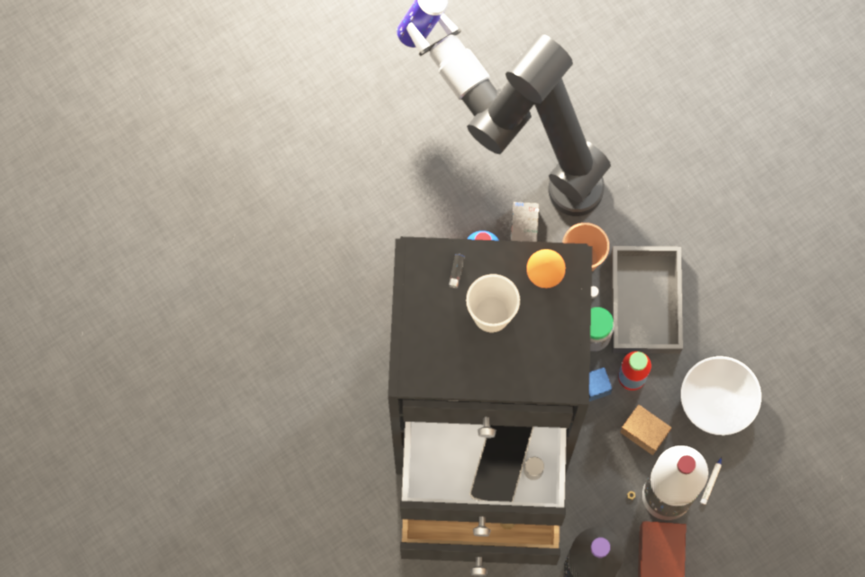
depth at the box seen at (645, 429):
3.77 metres
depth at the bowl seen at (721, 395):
3.82 metres
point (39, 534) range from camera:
3.77 metres
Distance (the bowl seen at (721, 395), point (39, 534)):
1.23 metres
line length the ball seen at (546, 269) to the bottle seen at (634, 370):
0.63 metres
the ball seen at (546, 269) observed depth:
3.15 metres
